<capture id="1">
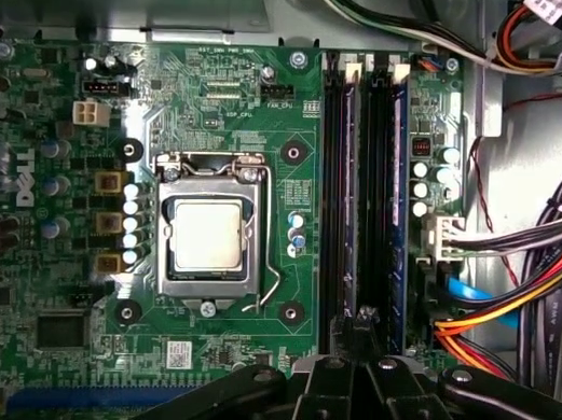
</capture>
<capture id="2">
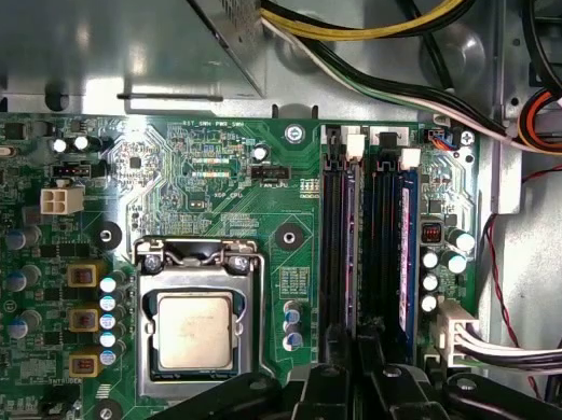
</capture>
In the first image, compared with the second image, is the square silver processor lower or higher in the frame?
higher

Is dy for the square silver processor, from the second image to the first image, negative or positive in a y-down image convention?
negative

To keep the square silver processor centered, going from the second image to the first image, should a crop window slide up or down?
up

